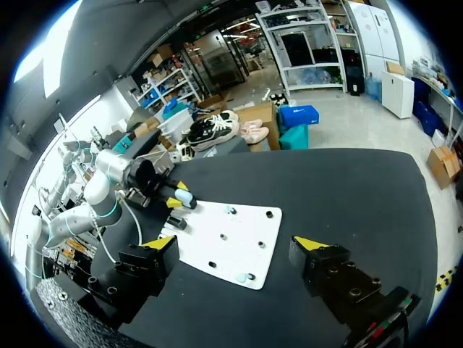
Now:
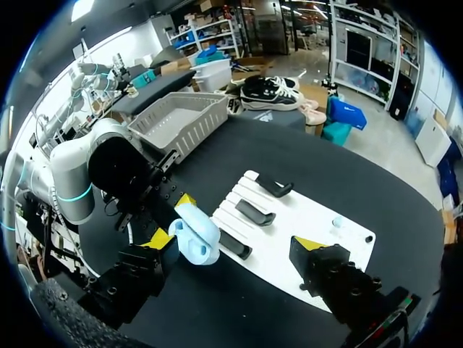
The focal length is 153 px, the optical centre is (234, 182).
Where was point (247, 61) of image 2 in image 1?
[206, 103]
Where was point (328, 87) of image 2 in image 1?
[277, 99]
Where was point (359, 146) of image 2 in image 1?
[325, 139]
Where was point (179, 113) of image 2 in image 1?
hidden
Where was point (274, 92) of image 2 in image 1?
[211, 130]
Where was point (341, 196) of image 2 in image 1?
[244, 191]
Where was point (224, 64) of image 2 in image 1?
[184, 114]
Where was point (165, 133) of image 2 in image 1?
hidden
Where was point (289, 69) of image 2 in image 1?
[250, 95]
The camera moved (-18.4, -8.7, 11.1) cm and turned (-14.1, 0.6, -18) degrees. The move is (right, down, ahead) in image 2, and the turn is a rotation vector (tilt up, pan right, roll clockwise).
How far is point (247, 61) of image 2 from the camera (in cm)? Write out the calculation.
Same point in image 1: (206, 103)
Lens distortion: too large to triangulate
Depth by eye ≈ 206.4 cm
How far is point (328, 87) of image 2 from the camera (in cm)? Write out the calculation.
Same point in image 1: (277, 99)
Lens distortion: too large to triangulate
Depth by eye ≈ 108.5 cm
